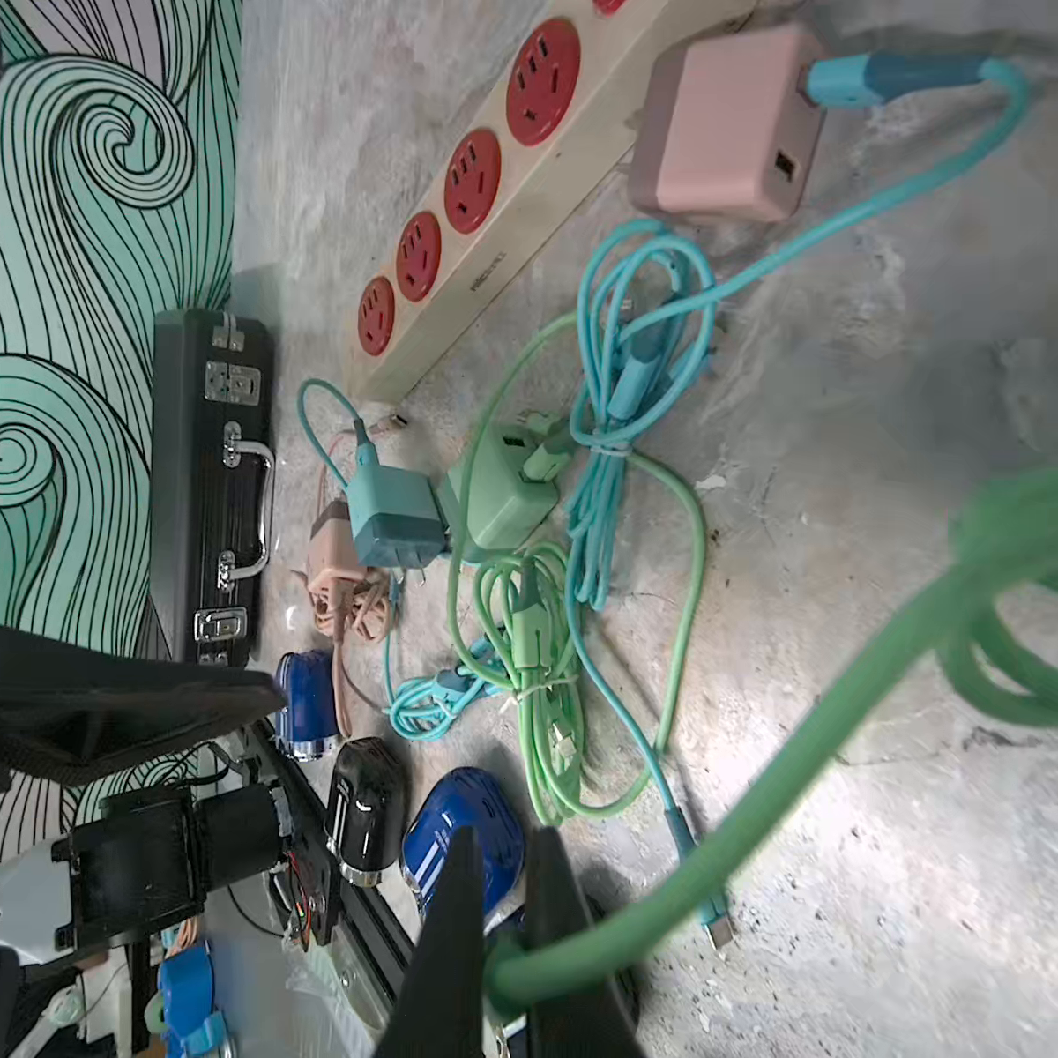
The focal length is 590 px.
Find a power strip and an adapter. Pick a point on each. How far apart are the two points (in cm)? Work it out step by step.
Power strip: at (555, 122), depth ~ 20.6 cm
Adapter: at (732, 122), depth ~ 16.2 cm
Gap across the image ~ 5.2 cm
Depth gap = 20.6 - 16.2 = 4.4 cm
Total distance = sqrt(gap across the image**2 + depth gap**2) = sqrt(5.2**2 + 4.4**2) = 6.8 cm
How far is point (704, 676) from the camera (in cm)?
19.7
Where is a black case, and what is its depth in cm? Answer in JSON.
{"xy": [209, 346], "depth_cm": 47.2}
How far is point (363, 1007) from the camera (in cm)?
38.7
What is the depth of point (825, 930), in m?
0.17
